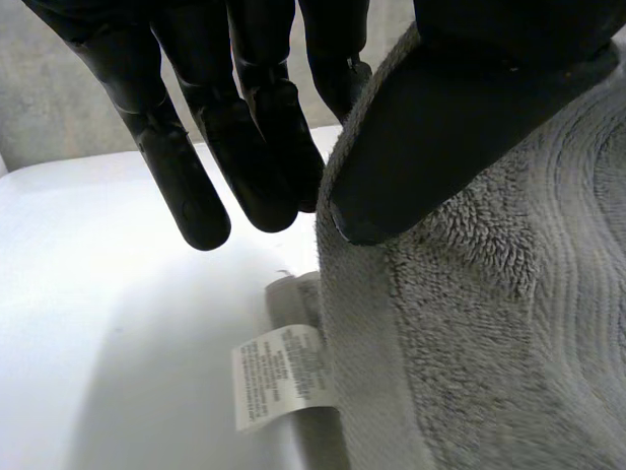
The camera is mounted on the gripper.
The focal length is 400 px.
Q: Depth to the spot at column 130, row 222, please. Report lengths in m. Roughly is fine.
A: ~0.36 meters.
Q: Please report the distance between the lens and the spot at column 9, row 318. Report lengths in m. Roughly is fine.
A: ~0.24 meters.
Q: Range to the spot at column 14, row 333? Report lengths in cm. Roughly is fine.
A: ~23 centimeters.
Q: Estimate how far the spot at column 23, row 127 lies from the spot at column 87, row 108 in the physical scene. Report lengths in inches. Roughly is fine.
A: ~4 inches.
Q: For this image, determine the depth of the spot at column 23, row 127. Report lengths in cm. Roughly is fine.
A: ~55 centimeters.
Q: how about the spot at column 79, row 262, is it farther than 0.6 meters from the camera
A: No.
